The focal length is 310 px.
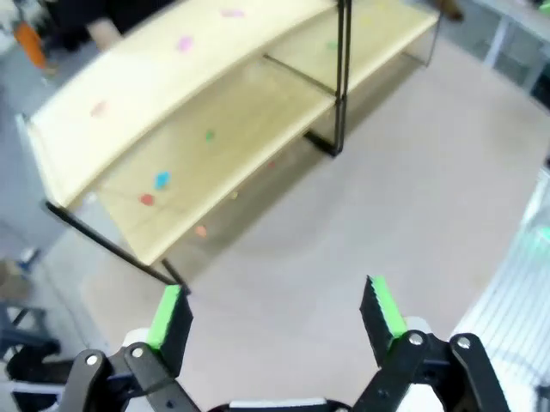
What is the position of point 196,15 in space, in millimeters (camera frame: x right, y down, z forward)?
(-102, -254, 340)

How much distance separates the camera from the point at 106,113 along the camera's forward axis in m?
0.284

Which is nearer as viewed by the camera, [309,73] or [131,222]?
[131,222]

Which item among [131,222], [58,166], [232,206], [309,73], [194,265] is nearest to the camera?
[58,166]

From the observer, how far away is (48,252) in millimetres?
1543

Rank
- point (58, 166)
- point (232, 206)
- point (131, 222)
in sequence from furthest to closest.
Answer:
point (232, 206) → point (131, 222) → point (58, 166)

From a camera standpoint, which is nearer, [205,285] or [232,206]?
[205,285]

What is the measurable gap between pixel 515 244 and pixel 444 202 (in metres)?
0.310

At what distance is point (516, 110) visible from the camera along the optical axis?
63.3 centimetres

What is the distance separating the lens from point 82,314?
1.345 meters

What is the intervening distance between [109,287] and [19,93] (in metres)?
3.478

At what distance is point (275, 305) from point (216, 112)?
34.7 centimetres

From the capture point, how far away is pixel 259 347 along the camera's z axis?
49.3 cm

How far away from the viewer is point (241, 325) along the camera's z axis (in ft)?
1.684

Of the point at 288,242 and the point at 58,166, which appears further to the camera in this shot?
the point at 288,242

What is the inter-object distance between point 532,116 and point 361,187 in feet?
1.910

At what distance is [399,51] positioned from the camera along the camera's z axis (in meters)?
0.538

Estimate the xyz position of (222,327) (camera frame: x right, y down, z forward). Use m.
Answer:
(-0.092, 0.205, 0.515)

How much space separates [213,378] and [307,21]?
55.0 cm

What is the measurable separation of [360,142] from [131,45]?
48.4 centimetres

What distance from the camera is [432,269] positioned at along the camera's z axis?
0.510 m

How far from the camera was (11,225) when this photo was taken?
1678 mm

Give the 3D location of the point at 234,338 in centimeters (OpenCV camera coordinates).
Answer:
(-7.0, 22.1, 50.5)
